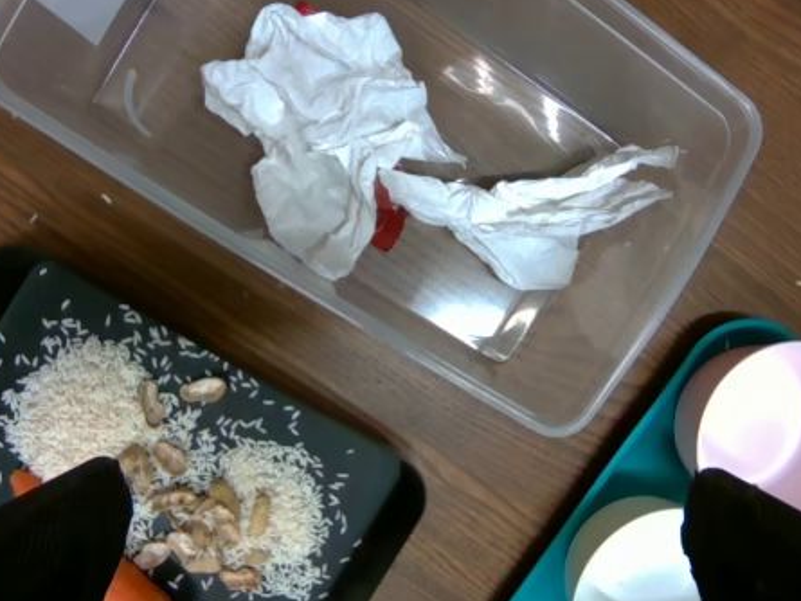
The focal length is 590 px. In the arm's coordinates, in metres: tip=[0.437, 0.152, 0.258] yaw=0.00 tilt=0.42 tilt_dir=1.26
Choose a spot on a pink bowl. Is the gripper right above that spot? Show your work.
Pink bowl: at (780, 423)
Where the gripper would land: (351, 321)
Error right in the image ≈ 0.282 m
Error up in the image ≈ -0.071 m
Image right, in the arm's axes = (cos(yaw), sin(yaw)) = (cos(0.00), sin(0.00)) = (1.000, 0.000)
Image up, in the arm's axes = (-sin(yaw), cos(yaw)) = (0.000, 1.000)
Move = error right * image right + error up * image up = 0.282 * (1.000, 0.000) + (-0.071) * (0.000, 1.000) = (0.282, -0.071) m
Target = tip + move = (0.437, 0.152) + (0.282, -0.071) = (0.719, 0.081) m
Distance to move = sqrt(0.282^2 + (-0.071)^2) = 0.291 m
Lined up (within 0.02 m)? 0.291 >= 0.02, so no
